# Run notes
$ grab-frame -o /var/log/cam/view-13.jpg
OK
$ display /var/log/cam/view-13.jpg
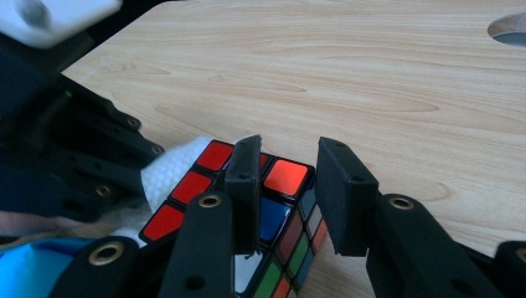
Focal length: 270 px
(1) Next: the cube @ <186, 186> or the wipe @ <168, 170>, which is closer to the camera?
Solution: The cube.
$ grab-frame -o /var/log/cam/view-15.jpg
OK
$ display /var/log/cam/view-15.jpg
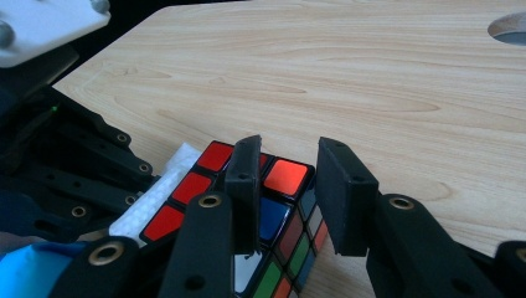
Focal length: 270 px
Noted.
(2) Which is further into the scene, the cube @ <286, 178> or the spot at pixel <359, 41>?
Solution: The spot at pixel <359, 41>.
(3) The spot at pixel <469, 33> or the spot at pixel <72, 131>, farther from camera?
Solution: The spot at pixel <469, 33>.
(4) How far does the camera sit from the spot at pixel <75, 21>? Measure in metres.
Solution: 0.100 m.
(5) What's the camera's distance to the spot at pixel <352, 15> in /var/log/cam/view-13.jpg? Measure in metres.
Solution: 0.292 m.
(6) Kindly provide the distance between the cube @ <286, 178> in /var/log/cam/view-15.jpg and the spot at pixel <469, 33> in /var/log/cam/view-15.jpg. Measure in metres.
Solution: 0.232 m.
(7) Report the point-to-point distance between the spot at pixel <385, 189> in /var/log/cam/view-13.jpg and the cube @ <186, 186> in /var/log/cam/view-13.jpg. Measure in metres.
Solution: 0.112 m.
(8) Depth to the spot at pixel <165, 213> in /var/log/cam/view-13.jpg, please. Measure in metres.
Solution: 0.096 m.
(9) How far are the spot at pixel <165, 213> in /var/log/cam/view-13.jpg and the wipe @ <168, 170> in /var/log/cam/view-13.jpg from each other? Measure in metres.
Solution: 0.033 m.
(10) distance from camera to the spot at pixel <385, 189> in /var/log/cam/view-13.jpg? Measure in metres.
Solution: 0.154 m.
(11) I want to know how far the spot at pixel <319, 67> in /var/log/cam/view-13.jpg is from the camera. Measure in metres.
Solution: 0.246 m.
